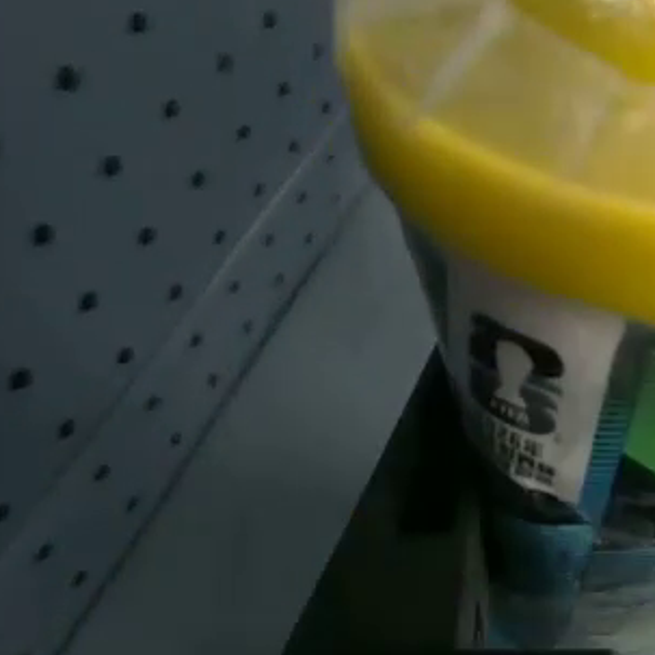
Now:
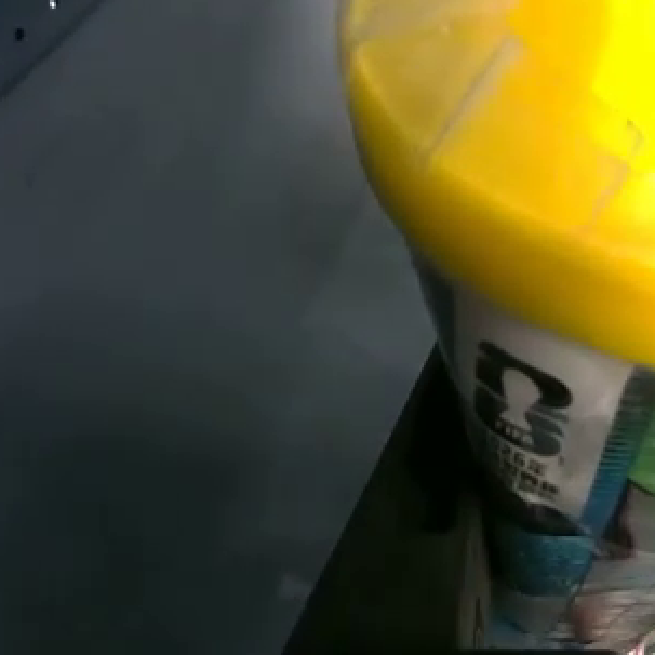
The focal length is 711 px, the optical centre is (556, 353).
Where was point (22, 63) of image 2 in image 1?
[331, 227]
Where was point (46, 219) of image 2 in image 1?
[379, 387]
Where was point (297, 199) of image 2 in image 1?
hidden
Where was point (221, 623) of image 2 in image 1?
out of view
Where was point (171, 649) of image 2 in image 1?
out of view
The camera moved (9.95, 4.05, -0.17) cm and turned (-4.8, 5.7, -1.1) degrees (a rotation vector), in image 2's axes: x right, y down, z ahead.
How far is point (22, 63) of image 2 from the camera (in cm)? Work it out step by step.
In image 1: (331, 227)
Lens distortion: small
Without the rotation = (331, 227) rotated by (4.8, -5.7, 1.1) degrees = (248, 153)
Disparity in x = 248 − 22 = 226 px
Pixels from centre = 248 − 556 = -308 px
Depth = (focal length × move right − pixels from centre × move ahead) / disparity = (711 × 9.95 − (-308) × (-0.17)) / 226 = (7074.45 − 52.36) / 226 = 7022.09 / 226 = 31.1 cm
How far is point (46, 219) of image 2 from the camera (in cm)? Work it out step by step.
In image 1: (379, 387)
Lens distortion: small
Without the rotation = (379, 387) rotated by (4.8, -5.7, 1.1) degrees = (302, 323)
Disparity in x = 302 − 46 = 256 px
Pixels from centre = 302 − 556 = -254 px
Depth = (focal length × move right − pixels from centre × move ahead) / disparity = (711 × 9.95 − (-254) × (-0.17)) / 256 = (7074.45 − 43.18) / 256 = 7031.27 / 256 = 27.5 cm
